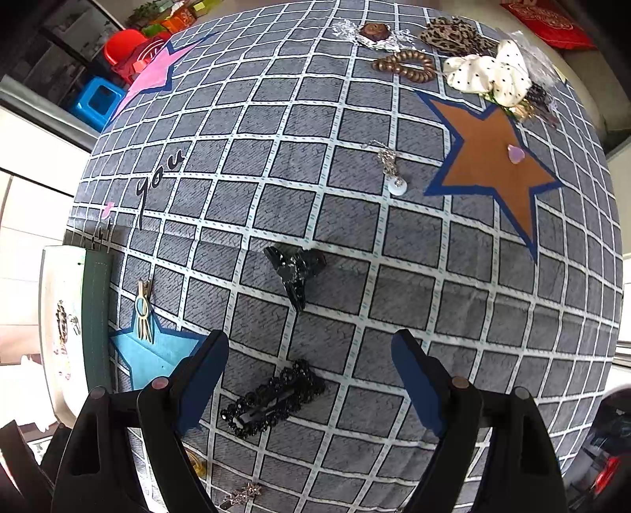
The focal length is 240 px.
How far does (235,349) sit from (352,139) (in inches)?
6.64

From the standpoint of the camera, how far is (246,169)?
0.549 ft

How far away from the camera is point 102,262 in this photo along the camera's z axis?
0.175 m

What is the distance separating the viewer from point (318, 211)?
152 mm

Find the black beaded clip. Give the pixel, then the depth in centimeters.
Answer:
[272, 398], 14.0 centimeters

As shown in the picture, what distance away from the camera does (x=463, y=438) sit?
0.045 m

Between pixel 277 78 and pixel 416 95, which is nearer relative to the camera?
pixel 416 95

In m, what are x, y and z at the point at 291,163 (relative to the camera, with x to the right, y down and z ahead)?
(-0.013, -0.076, 0.161)

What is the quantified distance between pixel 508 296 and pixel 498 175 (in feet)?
0.298

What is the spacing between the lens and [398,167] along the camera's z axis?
0.147m

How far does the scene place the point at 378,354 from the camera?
0.450 feet

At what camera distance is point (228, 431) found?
149 millimetres

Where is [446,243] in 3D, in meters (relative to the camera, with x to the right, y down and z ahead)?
(0.087, -0.017, 0.136)

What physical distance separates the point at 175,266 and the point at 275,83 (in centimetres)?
18.6

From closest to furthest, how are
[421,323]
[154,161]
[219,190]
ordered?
1. [421,323]
2. [219,190]
3. [154,161]

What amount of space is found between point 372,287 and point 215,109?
0.702ft

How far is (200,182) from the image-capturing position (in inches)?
6.88

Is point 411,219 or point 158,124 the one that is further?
point 158,124
